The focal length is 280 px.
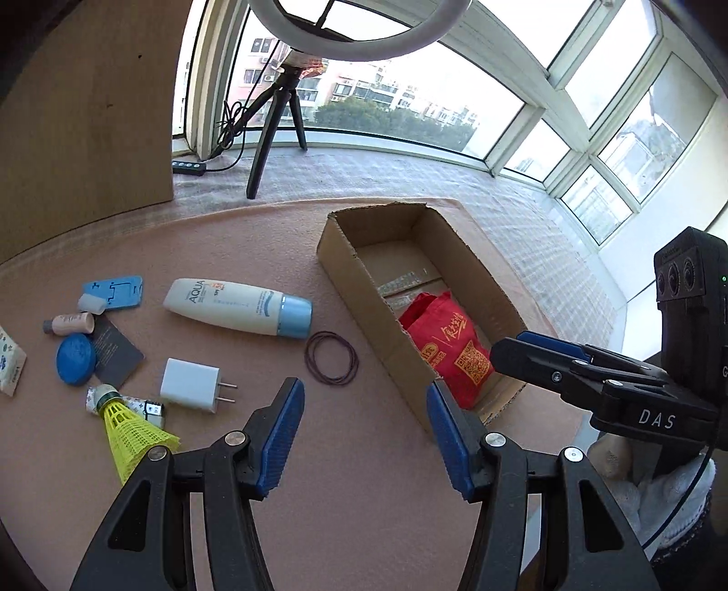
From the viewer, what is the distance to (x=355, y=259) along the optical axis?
257mm

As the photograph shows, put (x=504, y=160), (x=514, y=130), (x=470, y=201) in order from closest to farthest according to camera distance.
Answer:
(x=470, y=201) < (x=514, y=130) < (x=504, y=160)

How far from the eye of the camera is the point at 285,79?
0.898 feet

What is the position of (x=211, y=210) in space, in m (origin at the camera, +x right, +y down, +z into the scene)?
(-0.199, -0.130, 0.307)

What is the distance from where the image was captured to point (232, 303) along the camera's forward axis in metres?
0.227

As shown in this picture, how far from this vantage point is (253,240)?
0.999 feet

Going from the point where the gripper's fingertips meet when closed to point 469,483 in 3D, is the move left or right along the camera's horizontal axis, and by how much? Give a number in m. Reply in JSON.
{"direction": "right", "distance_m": 0.029}

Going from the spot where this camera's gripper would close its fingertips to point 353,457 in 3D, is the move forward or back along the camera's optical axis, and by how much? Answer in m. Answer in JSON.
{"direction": "forward", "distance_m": 0.090}

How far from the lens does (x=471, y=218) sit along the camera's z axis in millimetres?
541

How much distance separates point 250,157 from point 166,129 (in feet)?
0.619

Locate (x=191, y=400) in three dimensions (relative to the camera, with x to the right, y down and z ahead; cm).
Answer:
(-13.2, 6.9, 17.6)

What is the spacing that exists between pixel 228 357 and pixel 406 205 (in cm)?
27.7

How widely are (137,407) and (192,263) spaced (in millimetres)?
162

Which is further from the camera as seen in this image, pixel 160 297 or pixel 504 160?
pixel 504 160

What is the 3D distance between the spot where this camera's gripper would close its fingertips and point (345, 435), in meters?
0.126

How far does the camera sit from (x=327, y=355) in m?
0.266

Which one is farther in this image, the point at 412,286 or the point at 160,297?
the point at 412,286

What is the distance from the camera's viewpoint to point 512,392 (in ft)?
0.843

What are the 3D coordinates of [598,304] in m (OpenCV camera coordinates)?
(0.762, -0.019, 0.682)

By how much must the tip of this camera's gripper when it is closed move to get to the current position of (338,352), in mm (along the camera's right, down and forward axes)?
(-26, 6, 141)

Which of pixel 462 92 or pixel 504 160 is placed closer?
pixel 462 92

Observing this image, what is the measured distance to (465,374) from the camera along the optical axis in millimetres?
246

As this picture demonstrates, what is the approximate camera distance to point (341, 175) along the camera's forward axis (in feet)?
1.490

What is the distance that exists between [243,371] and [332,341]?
0.305 ft

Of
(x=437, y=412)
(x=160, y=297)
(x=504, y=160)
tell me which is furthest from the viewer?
(x=504, y=160)

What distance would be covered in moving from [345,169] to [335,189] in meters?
0.082

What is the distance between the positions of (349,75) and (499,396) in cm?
59.6
